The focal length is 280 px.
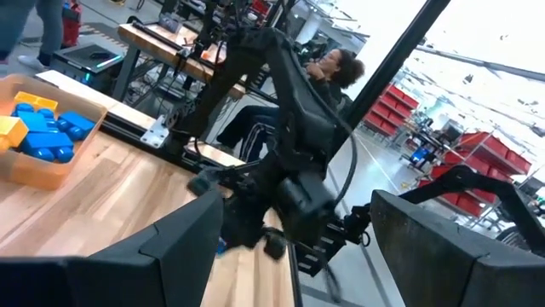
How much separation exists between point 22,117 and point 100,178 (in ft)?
0.554

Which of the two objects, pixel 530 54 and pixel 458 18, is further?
pixel 458 18

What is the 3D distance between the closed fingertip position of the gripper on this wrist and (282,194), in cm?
25.7

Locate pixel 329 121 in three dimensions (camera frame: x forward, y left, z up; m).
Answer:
(0.398, -0.080, 0.050)

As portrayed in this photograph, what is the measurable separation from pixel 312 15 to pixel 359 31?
862mm

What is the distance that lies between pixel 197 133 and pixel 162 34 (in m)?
1.420

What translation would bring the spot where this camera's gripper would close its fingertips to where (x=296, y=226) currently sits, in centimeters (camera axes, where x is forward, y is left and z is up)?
(22.9, -1.7, -6.7)

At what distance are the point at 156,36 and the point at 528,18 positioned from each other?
4.574 m

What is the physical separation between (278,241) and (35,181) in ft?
1.398

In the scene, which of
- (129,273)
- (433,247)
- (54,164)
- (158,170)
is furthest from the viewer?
(158,170)

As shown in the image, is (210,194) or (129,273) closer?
(129,273)

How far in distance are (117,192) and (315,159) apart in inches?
16.65

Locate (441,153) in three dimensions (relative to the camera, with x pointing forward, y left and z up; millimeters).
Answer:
(4654, -2838, 49)

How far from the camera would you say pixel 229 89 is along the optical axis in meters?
0.598

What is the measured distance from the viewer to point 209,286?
496 millimetres

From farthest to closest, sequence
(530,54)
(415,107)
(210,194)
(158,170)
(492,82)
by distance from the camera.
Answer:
(415,107)
(492,82)
(530,54)
(158,170)
(210,194)

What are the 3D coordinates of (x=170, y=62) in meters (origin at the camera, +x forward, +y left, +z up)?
(1.606, 0.606, 0.544)

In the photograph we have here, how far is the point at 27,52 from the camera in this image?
91.99 inches

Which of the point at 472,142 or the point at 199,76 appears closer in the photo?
the point at 199,76

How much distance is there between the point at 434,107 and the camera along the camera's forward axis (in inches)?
187.51

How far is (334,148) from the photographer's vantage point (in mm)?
734

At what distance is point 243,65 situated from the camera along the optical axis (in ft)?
1.786

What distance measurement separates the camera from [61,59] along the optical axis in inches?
61.58

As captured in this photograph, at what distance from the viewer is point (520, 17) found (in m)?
3.636

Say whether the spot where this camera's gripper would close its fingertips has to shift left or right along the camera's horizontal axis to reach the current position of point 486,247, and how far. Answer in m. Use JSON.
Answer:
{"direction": "right", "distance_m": 0.039}

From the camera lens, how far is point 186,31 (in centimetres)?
227.7

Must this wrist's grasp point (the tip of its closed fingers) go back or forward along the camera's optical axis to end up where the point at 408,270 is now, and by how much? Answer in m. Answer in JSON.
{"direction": "back", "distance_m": 0.028}
